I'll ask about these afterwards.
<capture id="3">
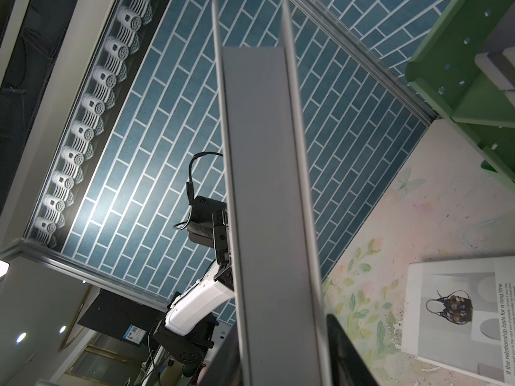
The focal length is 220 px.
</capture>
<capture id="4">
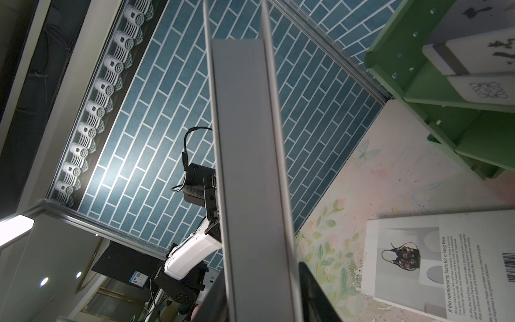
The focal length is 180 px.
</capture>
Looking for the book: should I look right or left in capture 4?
right
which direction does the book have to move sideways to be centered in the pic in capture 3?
left
